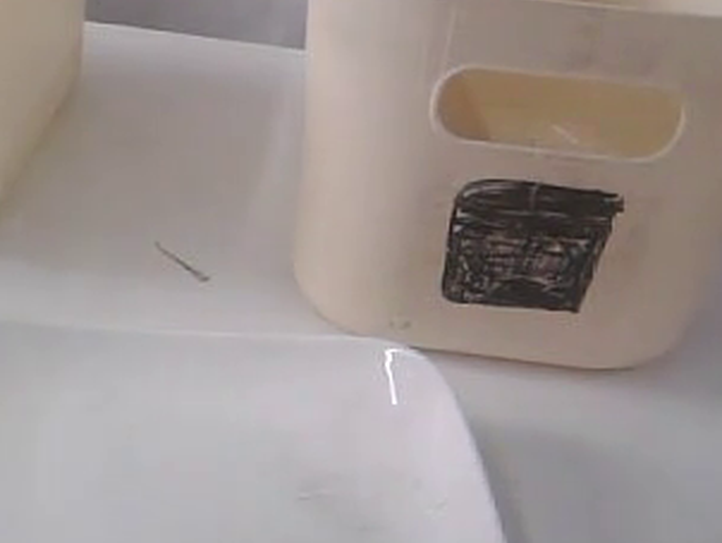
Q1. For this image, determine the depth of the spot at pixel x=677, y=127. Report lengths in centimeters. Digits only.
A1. 31.3

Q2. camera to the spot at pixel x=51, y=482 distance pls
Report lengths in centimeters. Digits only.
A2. 30.0

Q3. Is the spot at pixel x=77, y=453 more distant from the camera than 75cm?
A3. Nope

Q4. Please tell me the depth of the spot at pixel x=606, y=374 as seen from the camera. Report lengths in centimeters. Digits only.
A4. 38.0

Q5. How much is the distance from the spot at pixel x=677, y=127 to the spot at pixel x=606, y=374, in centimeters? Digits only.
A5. 9.5

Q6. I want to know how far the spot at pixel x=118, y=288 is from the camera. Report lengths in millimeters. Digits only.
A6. 385

